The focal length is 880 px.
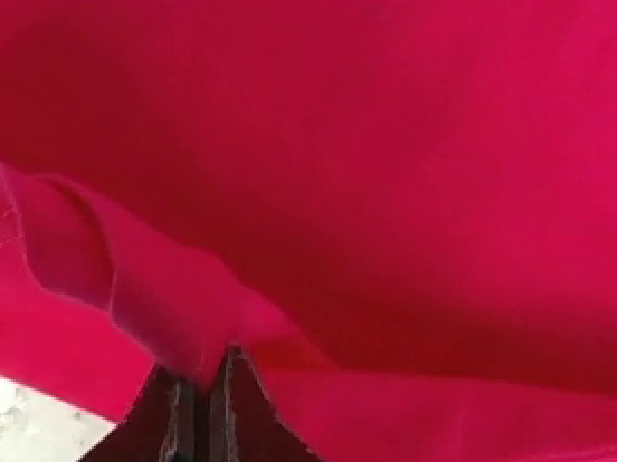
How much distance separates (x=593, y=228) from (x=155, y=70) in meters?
0.126

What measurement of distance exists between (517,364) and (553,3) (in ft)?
0.326

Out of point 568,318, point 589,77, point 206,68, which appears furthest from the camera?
point 568,318

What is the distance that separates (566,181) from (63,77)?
0.419ft

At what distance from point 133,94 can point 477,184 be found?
88mm

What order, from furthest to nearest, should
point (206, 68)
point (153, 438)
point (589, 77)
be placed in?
point (589, 77)
point (206, 68)
point (153, 438)

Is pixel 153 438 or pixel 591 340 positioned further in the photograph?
pixel 591 340

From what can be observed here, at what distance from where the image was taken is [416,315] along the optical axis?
230mm

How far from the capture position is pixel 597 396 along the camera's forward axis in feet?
0.863

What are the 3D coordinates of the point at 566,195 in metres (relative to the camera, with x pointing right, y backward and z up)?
(0.065, -0.230, 0.009)

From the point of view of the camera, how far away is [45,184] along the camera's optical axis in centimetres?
16.2

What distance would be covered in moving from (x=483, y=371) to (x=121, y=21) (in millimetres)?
139

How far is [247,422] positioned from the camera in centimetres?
10.5

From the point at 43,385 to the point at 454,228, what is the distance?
10.6cm

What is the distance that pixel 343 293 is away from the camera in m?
0.219

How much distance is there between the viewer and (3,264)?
0.176m

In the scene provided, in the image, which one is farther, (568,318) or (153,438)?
(568,318)

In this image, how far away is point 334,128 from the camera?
197mm

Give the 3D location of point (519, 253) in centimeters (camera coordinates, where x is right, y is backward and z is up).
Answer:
(5.4, -23.3, -0.6)

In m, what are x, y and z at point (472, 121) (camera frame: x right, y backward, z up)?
(0.038, -0.210, 0.025)

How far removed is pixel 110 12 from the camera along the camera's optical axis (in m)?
0.168

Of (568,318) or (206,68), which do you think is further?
(568,318)

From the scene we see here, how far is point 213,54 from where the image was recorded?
0.179 m
